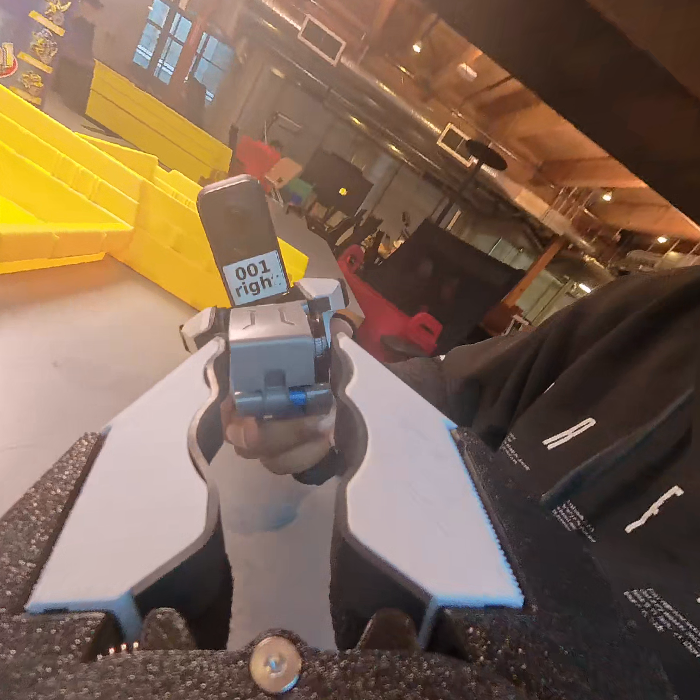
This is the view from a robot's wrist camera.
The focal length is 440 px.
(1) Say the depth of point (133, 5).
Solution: 137.4 inches
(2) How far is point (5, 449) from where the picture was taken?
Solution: 7.9 inches
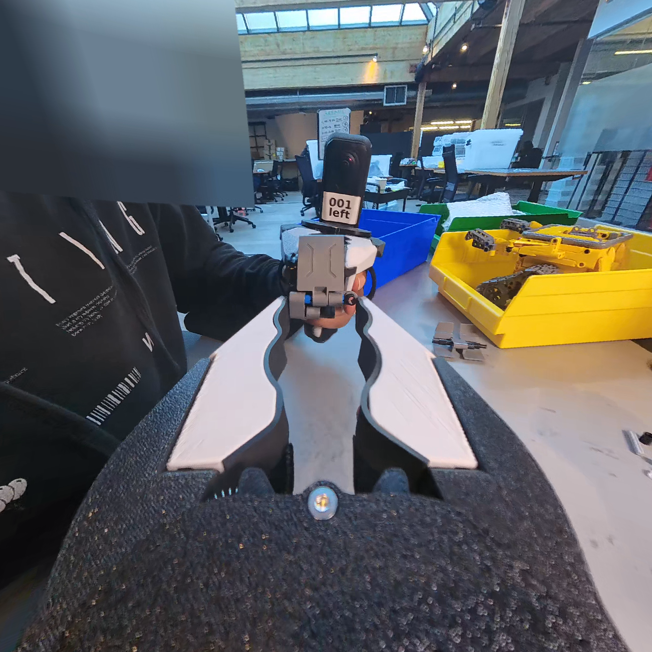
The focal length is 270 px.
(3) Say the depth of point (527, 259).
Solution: 15.2 inches
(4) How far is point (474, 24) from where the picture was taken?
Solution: 176.1 inches
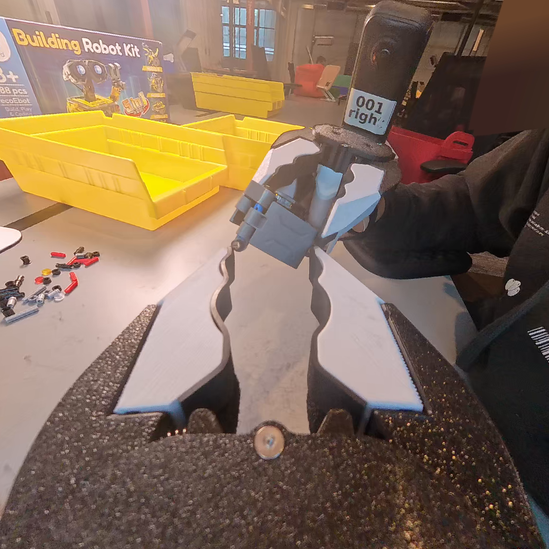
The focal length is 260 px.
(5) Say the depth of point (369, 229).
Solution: 13.3 inches
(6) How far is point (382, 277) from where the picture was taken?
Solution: 13.8 inches
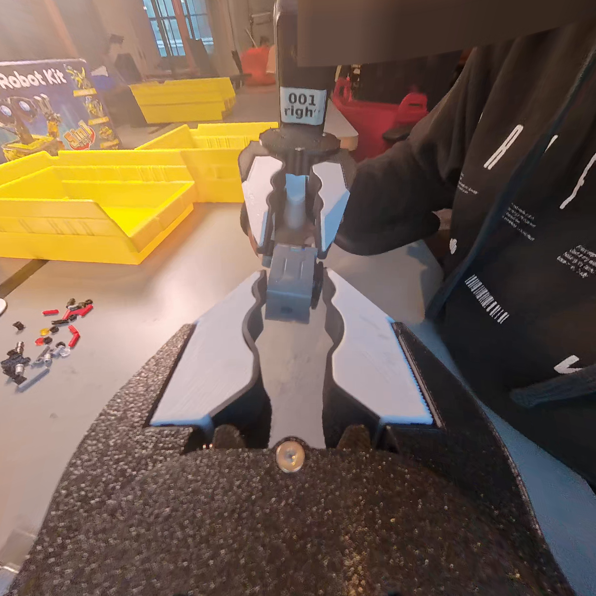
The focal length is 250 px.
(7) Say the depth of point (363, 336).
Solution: 3.5 inches
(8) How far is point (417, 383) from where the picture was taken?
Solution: 2.8 inches
